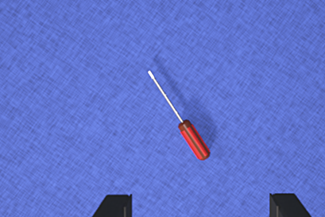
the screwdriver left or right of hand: left
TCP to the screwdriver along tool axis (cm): 29.5
